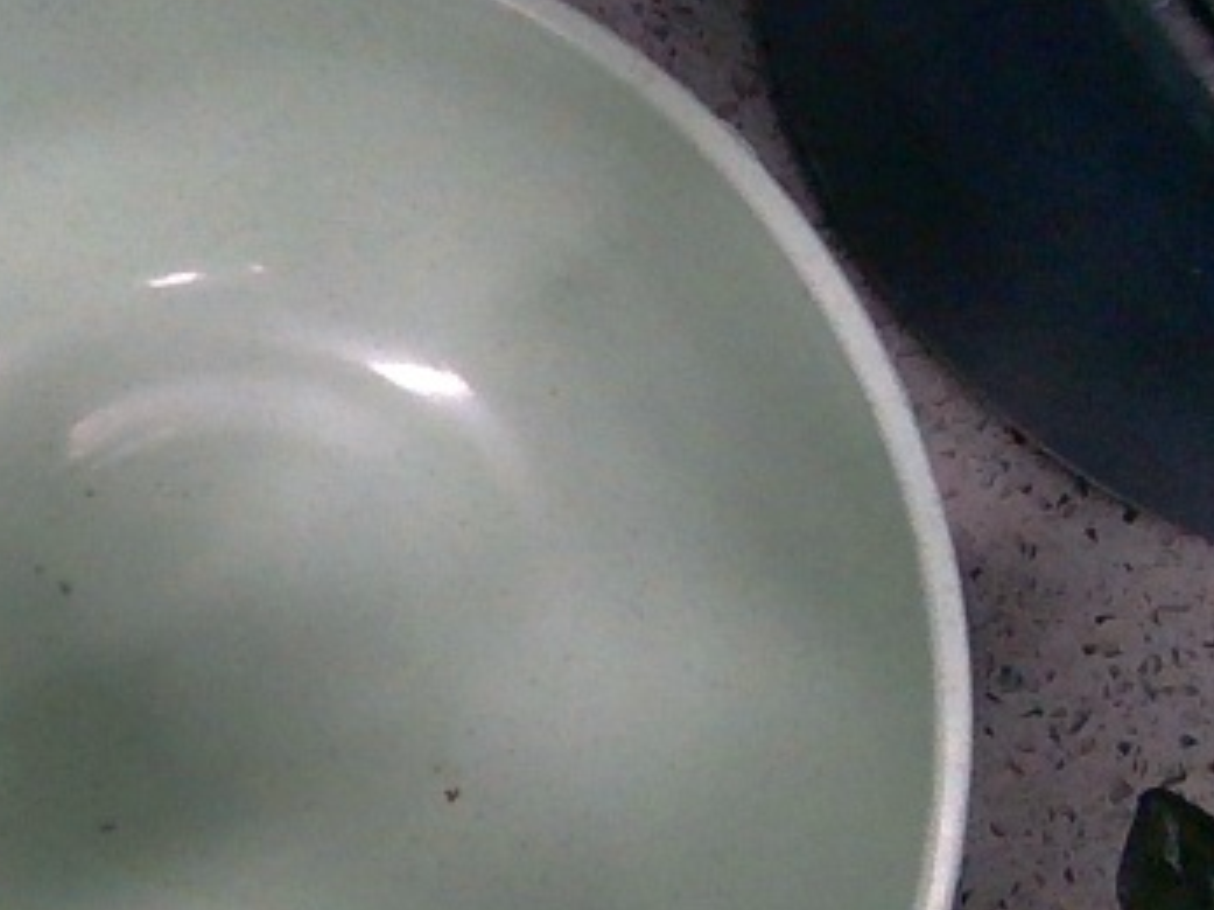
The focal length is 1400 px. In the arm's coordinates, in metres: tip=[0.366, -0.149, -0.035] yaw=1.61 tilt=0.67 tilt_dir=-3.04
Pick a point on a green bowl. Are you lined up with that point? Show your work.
Green bowl: at (173, 376)
Going straight down, the gripper lands at: (493, 788)
Gap right in the picture ~ -0.038 m
Gap up in the picture ~ 0.049 m
Picture right, in the arm's axes = (cos(yaw), sin(yaw)) = (cos(1.61), sin(1.61)) = (-0.039, 0.999)
Picture up, in the arm's axes = (-sin(yaw), cos(yaw)) = (-0.999, -0.039)
Move = gap right * picture right + gap up * picture up = -0.038 * (-0.039, 0.999) + 0.049 * (-0.999, -0.039) = (-0.047, -0.040) m
New position = tip + move = (0.366, -0.149) + (-0.047, -0.040) = (0.319, -0.189) m
Length of the move = sqrt((-0.047)**2 + (-0.040)**2) = 0.062 m
Lined up (within 0.02 m)? 0.062 >= 0.02, so no
